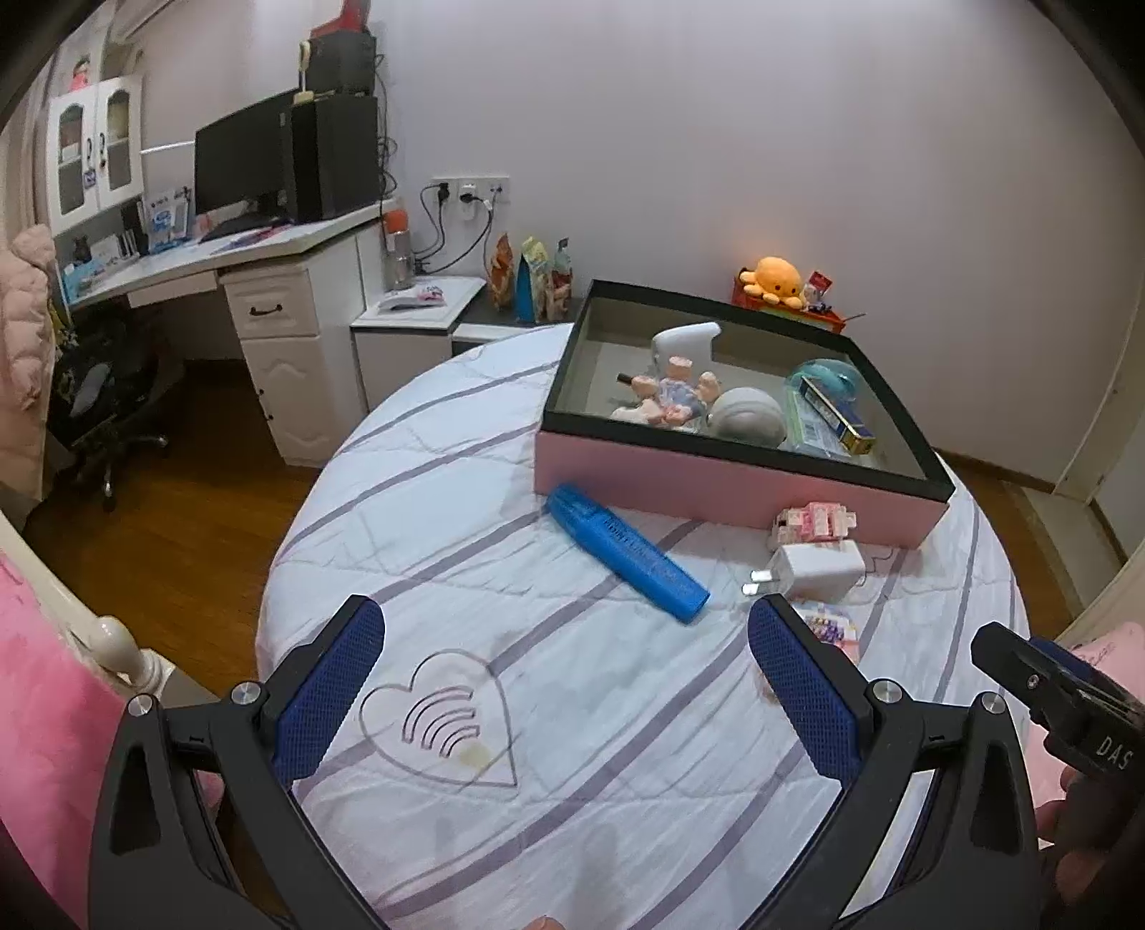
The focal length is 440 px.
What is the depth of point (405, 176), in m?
1.10
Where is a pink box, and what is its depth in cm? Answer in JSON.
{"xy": [715, 487], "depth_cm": 23.4}
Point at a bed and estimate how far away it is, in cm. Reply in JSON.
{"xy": [608, 716], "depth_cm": 16.2}
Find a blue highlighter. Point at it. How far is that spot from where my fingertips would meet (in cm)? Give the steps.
Where the fingertips would meet: at (561, 586), depth ≈ 13.1 cm
Blue highlighter: at (627, 549), depth ≈ 21.7 cm
Forward = object depth - fingertip depth = 21.7 - 13.1 = 8.6 cm
Right of the fingertips ≈ 3.3 cm
Down from the fingertips ≈ 0.5 cm
Distance = √(forward² + right² + down²) = √(8.6² + 3.3² + 0.5²) = 9.2 cm
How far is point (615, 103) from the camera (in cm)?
91.2
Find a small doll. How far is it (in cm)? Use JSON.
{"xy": [670, 395], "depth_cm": 24.9}
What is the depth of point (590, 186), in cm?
109.7
